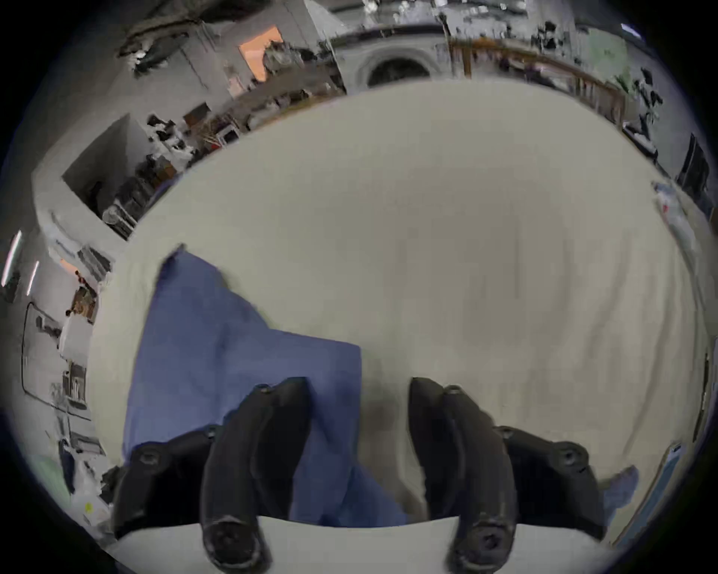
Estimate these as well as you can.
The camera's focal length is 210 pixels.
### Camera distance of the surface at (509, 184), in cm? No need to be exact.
17

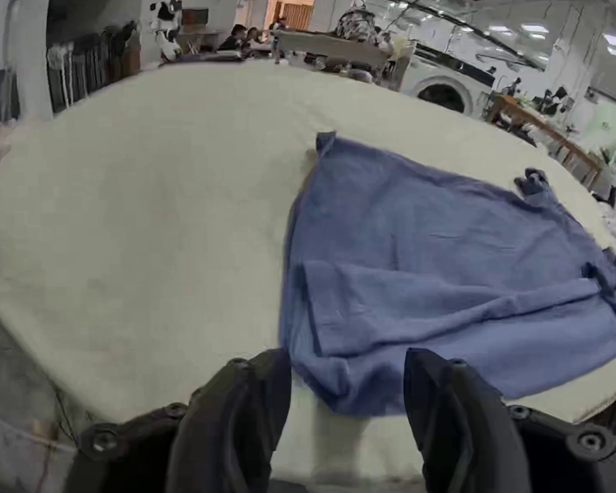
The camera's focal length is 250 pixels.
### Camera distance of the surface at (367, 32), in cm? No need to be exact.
116

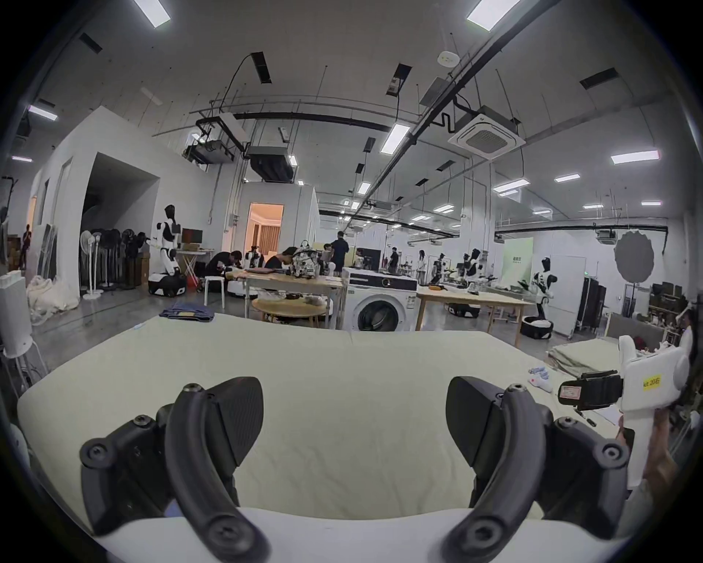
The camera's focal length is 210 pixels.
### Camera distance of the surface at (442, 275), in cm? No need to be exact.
666

